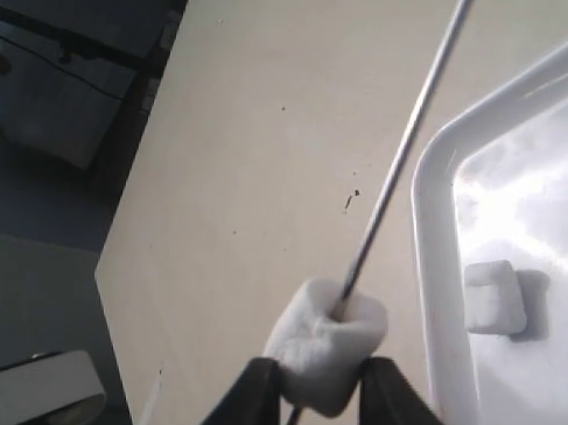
left shift needed to align gripper with the skewer seen at (414, 130)? (yes/no)
No

From the tips of the fingers, how far is it to the tray seen at (434, 224)? Tell me briefly.
148 millimetres away.

how far ahead along the gripper direction is the skewer seen at (414, 130)
Tell me briefly.
183 millimetres in the pointing direction.

